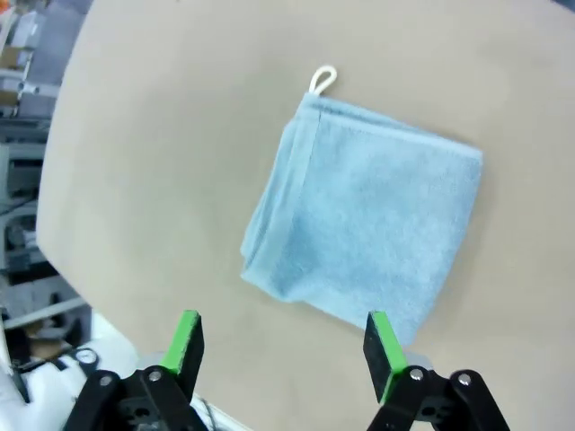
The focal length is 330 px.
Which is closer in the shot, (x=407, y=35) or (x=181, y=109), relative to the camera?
(x=407, y=35)

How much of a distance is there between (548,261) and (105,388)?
1.044 ft

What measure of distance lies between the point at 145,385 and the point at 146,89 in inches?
15.42

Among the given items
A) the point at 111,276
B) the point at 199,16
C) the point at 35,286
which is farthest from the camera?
the point at 35,286

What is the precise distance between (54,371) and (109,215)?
350 millimetres

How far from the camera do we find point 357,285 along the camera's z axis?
27.1 centimetres

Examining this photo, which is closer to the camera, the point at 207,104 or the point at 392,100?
the point at 392,100

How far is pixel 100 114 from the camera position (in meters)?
0.419

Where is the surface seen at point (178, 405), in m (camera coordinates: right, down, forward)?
(-0.032, 0.053, 0.079)

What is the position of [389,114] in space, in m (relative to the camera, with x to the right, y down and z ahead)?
(0.089, -0.095, 0.266)

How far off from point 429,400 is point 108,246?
0.472 metres

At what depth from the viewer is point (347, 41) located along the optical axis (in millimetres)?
272

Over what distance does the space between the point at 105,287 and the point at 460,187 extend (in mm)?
496

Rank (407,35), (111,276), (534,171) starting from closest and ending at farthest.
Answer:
(534,171)
(407,35)
(111,276)

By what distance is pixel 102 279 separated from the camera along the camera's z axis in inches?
17.71

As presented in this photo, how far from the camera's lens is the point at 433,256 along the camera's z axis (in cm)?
25.1

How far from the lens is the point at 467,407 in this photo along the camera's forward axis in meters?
0.071

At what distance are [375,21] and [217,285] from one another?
0.324 m

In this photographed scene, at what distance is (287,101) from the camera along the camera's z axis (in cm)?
30.2

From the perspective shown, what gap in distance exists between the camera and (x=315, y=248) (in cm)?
28.9

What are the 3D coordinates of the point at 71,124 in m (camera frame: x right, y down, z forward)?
(-0.375, -0.168, 0.455)

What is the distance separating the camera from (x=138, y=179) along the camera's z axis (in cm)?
39.2
